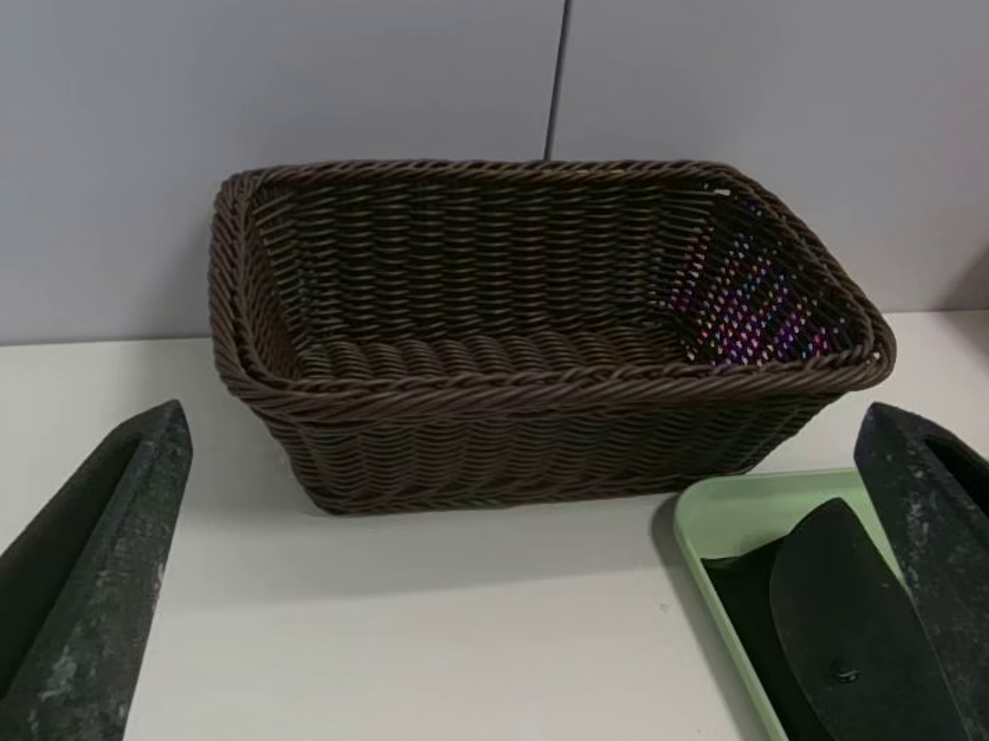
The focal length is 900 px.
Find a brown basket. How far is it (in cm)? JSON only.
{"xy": [516, 330], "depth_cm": 53.8}
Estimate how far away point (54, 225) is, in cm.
47.9
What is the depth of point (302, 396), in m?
0.336
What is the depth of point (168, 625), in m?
0.379
